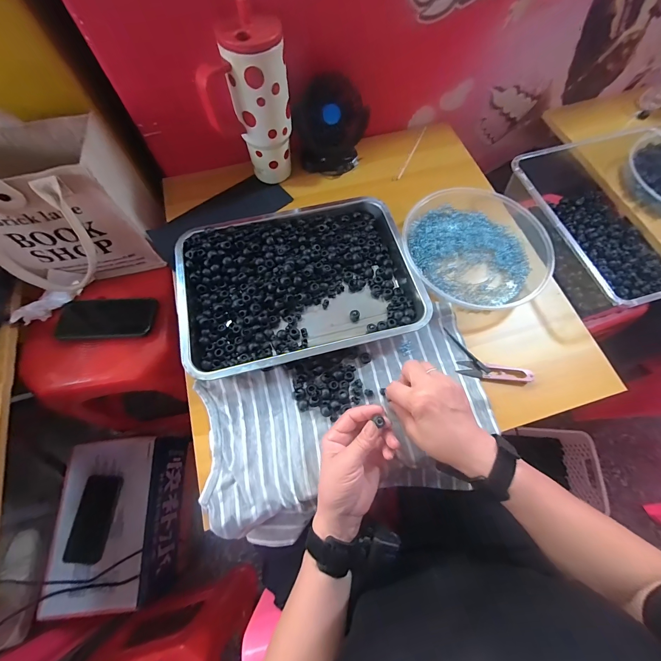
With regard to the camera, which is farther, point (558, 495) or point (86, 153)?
point (86, 153)

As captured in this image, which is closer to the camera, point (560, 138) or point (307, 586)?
point (307, 586)

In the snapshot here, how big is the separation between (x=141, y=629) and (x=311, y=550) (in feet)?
2.14

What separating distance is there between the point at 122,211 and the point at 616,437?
1337 mm

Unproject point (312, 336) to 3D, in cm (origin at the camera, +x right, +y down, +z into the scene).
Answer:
(-2.6, 0.9, 44.6)

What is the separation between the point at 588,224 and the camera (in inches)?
22.74

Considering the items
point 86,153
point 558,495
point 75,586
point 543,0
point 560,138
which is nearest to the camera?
point 558,495

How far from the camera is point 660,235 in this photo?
56.9cm

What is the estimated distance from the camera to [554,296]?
0.48 metres

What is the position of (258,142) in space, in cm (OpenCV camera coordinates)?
(-11.5, -30.3, 48.7)

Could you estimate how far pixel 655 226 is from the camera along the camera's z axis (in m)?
0.57

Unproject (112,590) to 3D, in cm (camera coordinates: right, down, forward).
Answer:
(-45.0, 53.7, 62.5)

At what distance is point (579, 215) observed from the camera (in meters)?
0.59

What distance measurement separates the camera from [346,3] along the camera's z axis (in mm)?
421

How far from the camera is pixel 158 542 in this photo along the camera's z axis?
0.68 meters

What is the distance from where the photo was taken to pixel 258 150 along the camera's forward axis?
19.79 inches

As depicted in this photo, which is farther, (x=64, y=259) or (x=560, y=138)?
(x=560, y=138)

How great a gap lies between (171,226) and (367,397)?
17.71 inches

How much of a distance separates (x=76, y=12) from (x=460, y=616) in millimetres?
748

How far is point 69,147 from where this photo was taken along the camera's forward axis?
41.5 centimetres

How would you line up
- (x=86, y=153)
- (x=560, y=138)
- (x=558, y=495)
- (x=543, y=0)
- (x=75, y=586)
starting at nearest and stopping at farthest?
(x=558, y=495), (x=86, y=153), (x=543, y=0), (x=75, y=586), (x=560, y=138)

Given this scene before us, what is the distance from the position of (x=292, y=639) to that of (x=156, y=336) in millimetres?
486

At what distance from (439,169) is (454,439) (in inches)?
19.82
